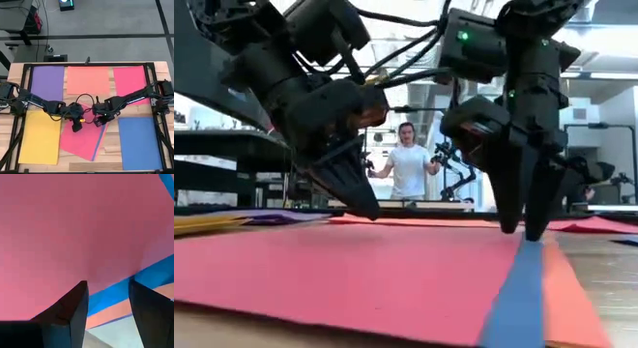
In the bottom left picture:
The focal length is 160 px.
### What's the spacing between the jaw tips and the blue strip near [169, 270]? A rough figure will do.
My estimate: 4 cm.

